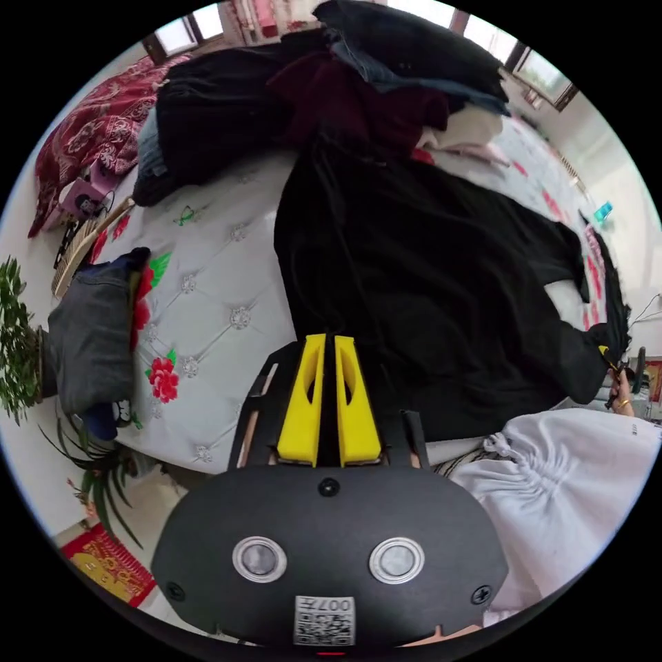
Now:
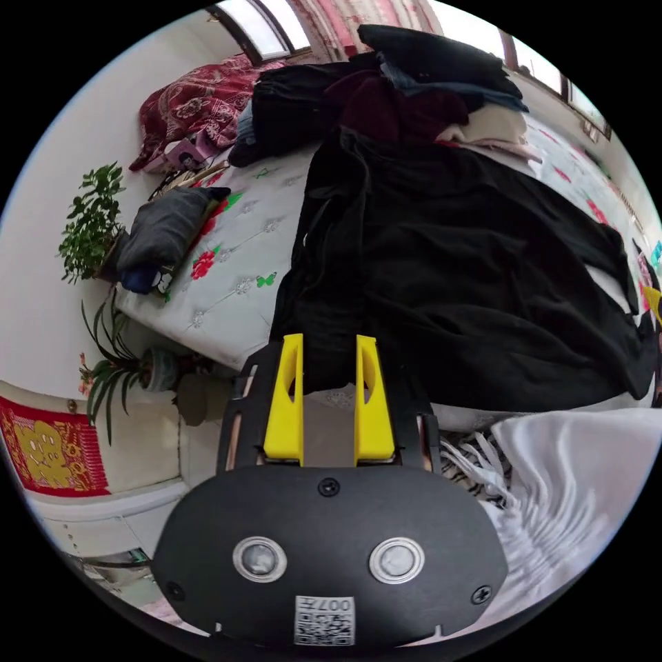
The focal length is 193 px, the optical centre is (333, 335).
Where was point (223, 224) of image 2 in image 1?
[161, 311]
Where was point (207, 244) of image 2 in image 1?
[153, 345]
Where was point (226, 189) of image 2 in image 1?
[143, 251]
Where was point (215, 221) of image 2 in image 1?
[147, 306]
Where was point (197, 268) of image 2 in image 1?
[158, 384]
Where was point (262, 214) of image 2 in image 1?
[216, 296]
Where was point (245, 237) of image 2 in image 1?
[208, 337]
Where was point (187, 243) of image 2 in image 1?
[130, 360]
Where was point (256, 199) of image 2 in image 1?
[194, 267]
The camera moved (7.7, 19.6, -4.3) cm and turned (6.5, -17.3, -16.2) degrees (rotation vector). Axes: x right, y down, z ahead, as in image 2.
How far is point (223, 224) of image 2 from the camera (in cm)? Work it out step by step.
Match in image 1: (161, 311)
Lens distortion: too large to triangulate
Depth by eye ≈ 38.9 cm
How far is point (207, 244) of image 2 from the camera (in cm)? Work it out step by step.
Match in image 1: (153, 345)
Lens distortion: too large to triangulate
Depth by eye ≈ 38.5 cm
